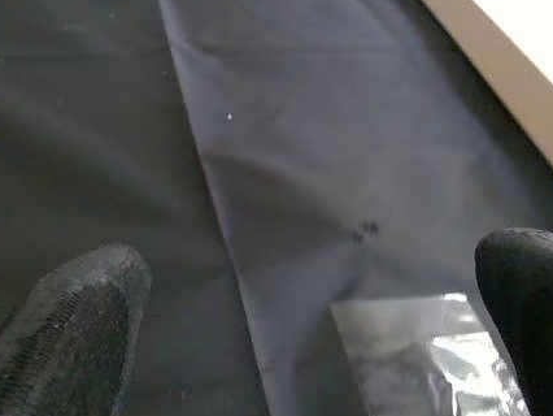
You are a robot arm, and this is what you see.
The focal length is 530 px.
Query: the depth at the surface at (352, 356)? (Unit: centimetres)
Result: The surface at (352, 356) sits 19.8 centimeters from the camera.
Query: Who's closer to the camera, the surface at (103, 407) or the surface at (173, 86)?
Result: Between the surface at (173, 86) and the surface at (103, 407), the nearer to the camera turns out to be the surface at (103, 407).
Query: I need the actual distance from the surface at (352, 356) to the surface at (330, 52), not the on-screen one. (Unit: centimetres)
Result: The estimated distance from the surface at (330, 52) to the surface at (352, 356) is 23.1 centimeters.
